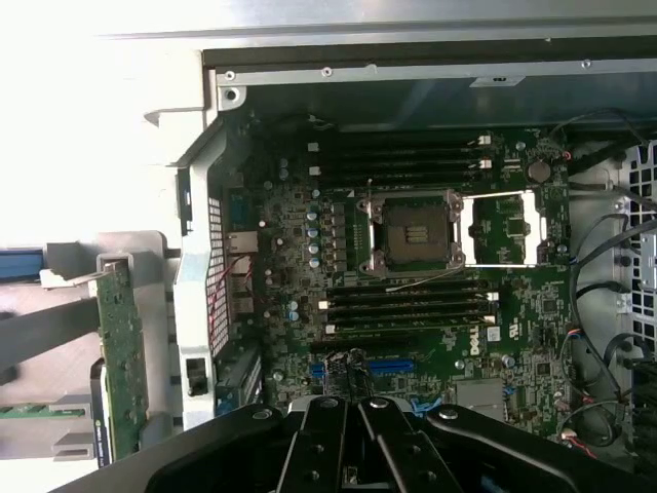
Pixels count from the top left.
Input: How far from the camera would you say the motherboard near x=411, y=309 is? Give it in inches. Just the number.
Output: 14.2
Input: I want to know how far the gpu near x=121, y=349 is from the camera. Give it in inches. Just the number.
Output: 12.3
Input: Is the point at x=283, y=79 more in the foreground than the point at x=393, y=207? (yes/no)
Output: yes
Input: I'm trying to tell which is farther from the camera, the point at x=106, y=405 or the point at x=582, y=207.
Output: point at x=582, y=207
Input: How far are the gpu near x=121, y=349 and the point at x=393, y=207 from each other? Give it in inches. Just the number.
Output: 9.9
